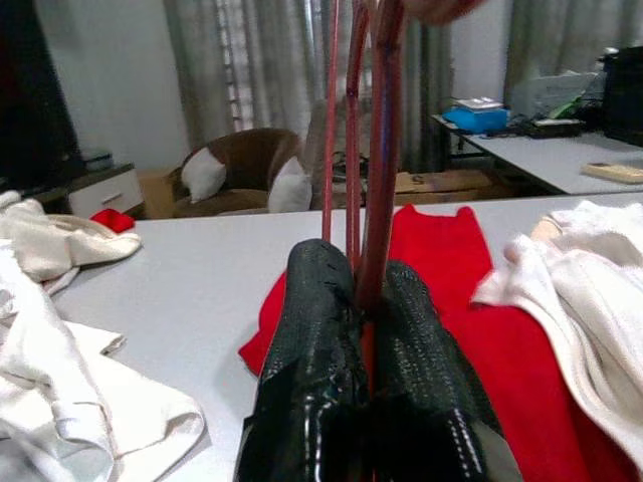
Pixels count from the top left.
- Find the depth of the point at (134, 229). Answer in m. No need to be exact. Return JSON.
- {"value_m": 0.74}
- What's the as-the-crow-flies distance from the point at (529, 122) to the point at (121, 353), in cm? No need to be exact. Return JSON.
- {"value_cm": 131}
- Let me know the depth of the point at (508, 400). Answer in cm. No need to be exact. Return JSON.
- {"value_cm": 21}
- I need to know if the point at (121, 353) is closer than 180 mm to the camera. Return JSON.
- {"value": false}
